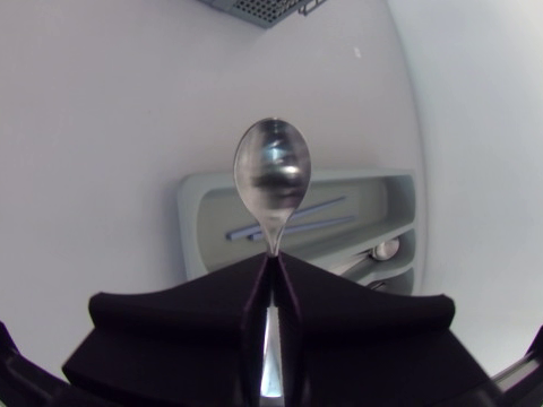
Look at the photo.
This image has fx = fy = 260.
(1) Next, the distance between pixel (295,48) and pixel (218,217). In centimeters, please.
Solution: The actual distance between pixel (295,48) and pixel (218,217) is close to 23.3 cm.
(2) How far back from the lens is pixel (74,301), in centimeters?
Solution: Pixel (74,301) has a depth from the camera of 14.4 cm.
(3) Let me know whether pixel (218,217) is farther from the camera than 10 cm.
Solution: yep
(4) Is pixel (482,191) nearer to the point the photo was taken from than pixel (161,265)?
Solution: nope
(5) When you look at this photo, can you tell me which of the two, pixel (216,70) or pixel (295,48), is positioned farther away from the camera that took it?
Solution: Comparing pixel (216,70) with pixel (295,48), the object at greater depth is pixel (295,48).
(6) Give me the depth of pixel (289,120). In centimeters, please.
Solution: Along the camera's viewing axis, pixel (289,120) is 27.7 cm out.
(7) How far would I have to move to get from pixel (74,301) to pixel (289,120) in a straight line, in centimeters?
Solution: The actual distance between pixel (74,301) and pixel (289,120) is close to 27.5 cm.
